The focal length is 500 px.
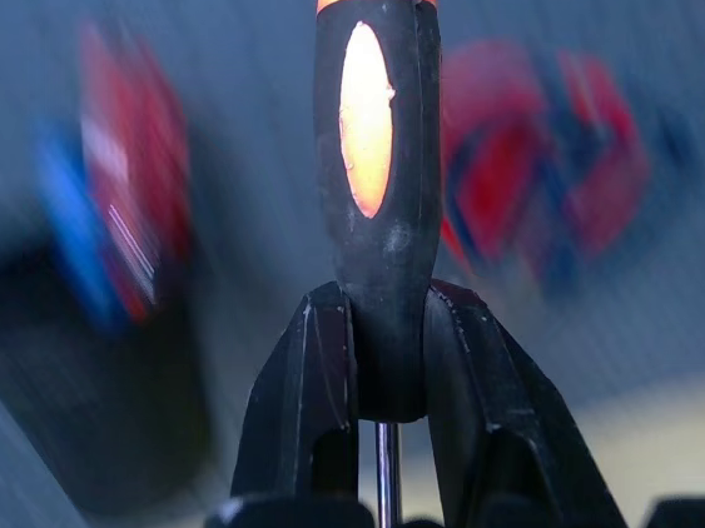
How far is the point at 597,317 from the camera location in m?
0.283

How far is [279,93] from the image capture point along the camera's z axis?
216mm

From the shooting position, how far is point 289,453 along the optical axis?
61mm

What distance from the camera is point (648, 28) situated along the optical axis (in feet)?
0.706

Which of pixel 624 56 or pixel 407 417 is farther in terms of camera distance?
pixel 624 56

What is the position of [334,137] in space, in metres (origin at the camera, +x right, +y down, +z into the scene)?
(-0.003, -0.022, 0.087)

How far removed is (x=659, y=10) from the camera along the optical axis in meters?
0.214

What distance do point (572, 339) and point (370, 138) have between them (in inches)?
9.84

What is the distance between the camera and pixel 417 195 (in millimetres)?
86

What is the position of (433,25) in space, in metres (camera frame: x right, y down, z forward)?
(0.014, -0.042, 0.086)

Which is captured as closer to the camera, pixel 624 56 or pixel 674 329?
pixel 624 56

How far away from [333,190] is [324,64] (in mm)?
23

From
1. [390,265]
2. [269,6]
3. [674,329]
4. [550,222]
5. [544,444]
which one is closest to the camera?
[544,444]

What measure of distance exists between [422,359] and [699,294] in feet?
0.870

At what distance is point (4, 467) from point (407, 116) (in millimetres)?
315

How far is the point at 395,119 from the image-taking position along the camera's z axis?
8.3cm

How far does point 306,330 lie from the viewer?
0.078 metres

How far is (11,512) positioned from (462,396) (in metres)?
0.332

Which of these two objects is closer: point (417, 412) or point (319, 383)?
point (319, 383)

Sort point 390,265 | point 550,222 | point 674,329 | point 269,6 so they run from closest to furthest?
point 390,265 → point 269,6 → point 550,222 → point 674,329

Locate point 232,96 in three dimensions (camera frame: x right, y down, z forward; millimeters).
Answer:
(-53, -73, 214)

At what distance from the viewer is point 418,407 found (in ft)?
0.299
